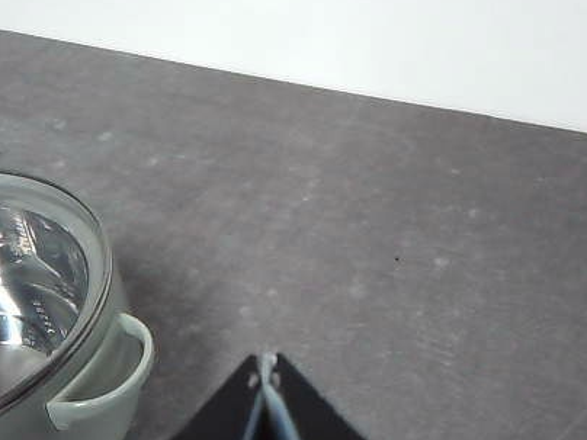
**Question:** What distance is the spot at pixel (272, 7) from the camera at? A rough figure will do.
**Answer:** 0.83 m.

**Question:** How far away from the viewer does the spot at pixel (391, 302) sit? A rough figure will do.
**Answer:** 0.56 m.

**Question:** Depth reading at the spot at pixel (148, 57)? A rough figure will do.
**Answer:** 0.93 m.

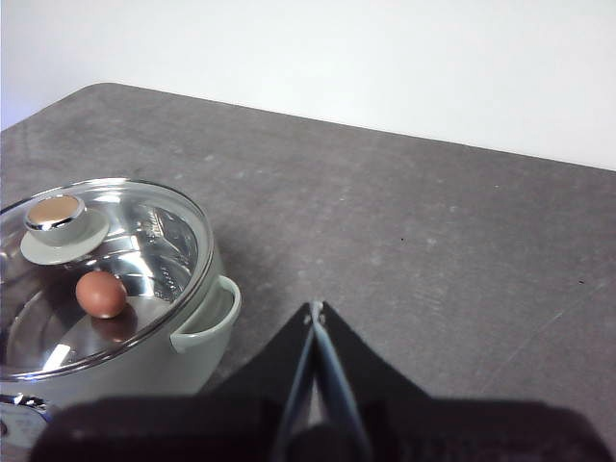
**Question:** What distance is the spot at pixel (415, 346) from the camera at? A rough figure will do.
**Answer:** 0.48 m.

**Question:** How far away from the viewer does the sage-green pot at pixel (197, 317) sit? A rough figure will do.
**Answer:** 0.37 m.

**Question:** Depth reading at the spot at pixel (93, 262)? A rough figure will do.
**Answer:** 0.49 m.

